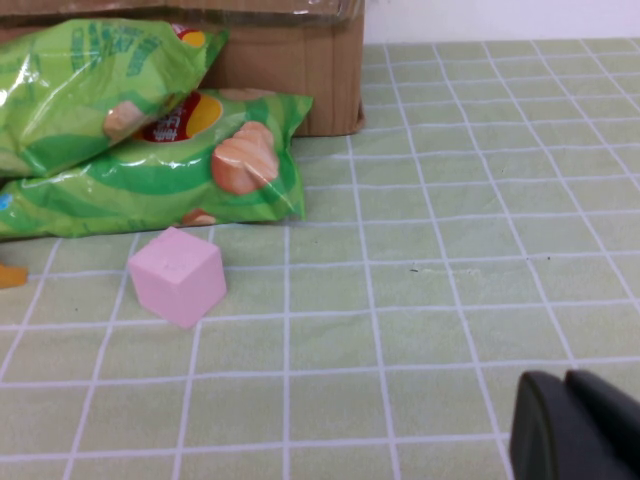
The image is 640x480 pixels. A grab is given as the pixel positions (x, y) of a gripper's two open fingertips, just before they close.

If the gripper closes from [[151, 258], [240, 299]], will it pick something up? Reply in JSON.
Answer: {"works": true}

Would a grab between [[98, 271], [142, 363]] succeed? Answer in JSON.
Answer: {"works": false, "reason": "slips"}

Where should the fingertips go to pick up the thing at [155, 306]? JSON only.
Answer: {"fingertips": [[133, 335], [234, 254]]}

